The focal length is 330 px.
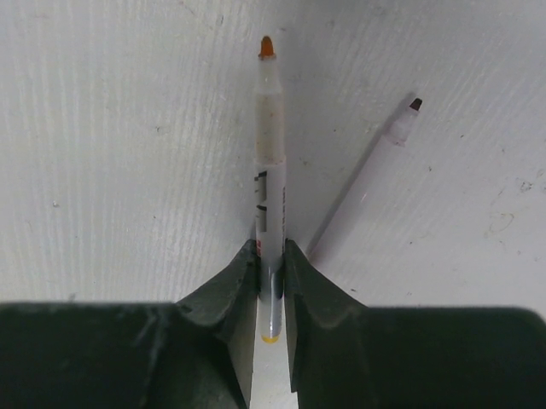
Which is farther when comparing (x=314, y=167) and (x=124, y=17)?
(x=314, y=167)

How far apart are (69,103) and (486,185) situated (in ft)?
0.522

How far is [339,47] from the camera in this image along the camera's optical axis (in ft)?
0.340

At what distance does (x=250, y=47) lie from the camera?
0.104 m

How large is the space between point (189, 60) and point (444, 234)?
4.84 inches

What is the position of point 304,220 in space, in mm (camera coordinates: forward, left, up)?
(142, -13, -6)

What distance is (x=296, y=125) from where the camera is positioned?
11.8cm

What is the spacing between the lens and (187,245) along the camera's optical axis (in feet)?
0.500

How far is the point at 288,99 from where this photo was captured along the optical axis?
11.3 cm

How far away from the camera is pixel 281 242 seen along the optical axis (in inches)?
5.09

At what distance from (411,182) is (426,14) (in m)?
0.058

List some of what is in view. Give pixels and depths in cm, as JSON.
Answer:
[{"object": "worktop", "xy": [102, 170], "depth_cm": 13.2}, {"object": "uncapped pen", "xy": [271, 179], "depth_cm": 11.6}]

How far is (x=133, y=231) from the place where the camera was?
149mm

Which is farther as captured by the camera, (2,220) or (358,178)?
(2,220)

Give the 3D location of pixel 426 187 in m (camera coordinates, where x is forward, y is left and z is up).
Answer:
(0.131, -0.060, 0.008)

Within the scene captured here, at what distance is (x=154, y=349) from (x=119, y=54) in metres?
0.105

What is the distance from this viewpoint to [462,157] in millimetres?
123

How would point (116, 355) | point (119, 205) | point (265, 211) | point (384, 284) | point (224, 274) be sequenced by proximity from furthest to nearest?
point (384, 284) > point (119, 205) > point (265, 211) > point (224, 274) > point (116, 355)
